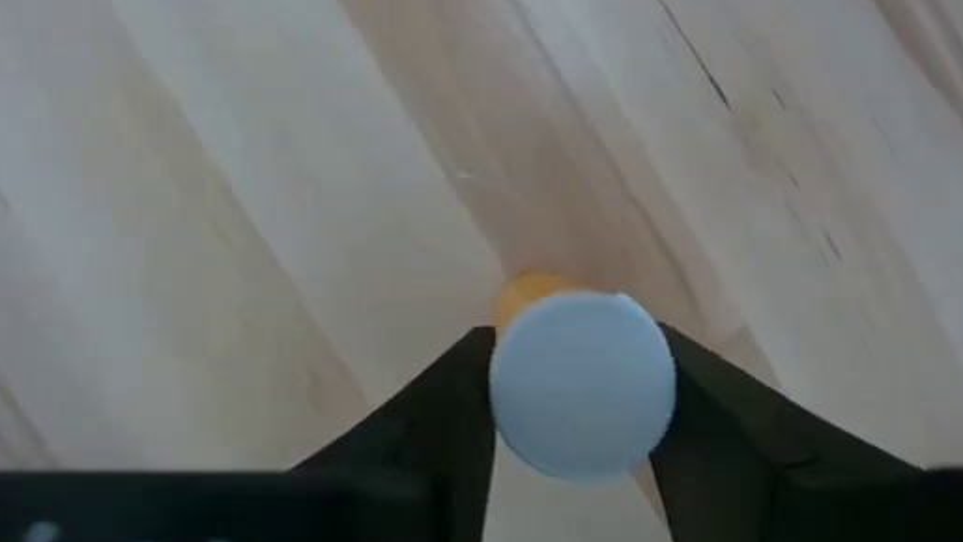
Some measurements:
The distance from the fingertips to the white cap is 3.0 cm.
